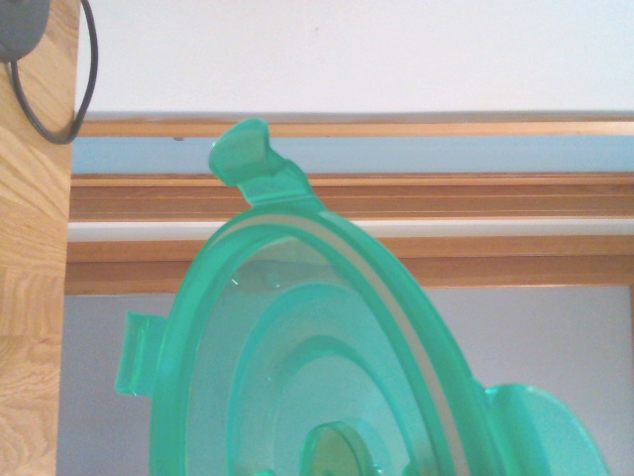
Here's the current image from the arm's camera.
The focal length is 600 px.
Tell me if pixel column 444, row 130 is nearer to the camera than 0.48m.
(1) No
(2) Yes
1
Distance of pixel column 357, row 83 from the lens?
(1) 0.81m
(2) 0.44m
1
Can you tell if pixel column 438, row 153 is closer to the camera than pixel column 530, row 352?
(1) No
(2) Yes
2
